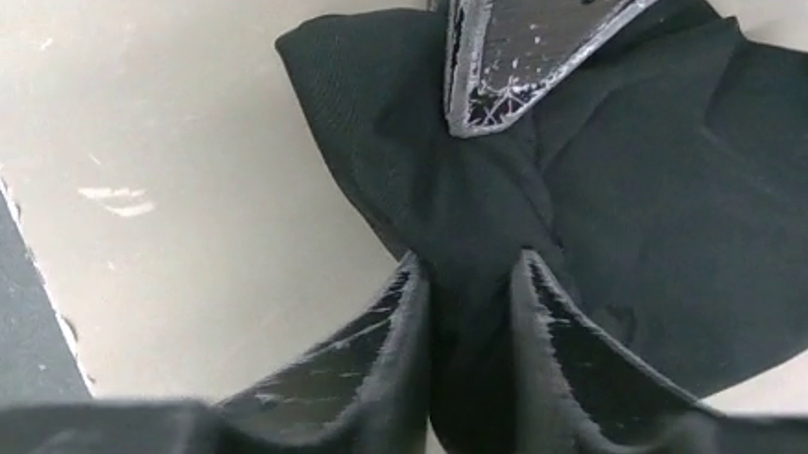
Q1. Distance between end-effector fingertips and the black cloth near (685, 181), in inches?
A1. About 2.2 inches

